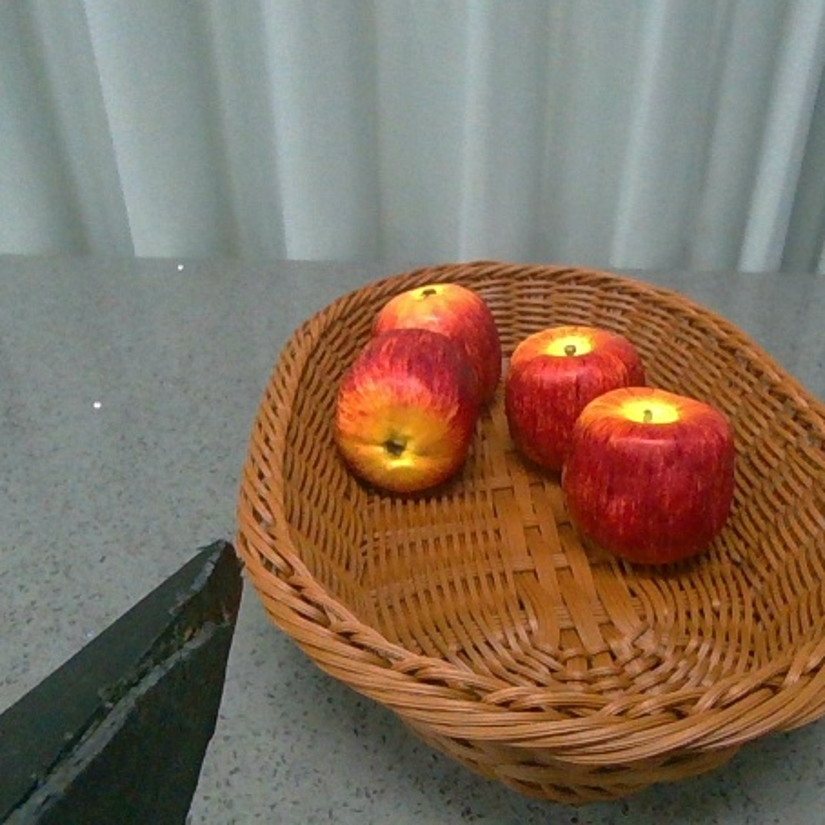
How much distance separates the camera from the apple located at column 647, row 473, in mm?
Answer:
~274 millimeters
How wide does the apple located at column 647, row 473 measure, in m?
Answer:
~0.066 meters
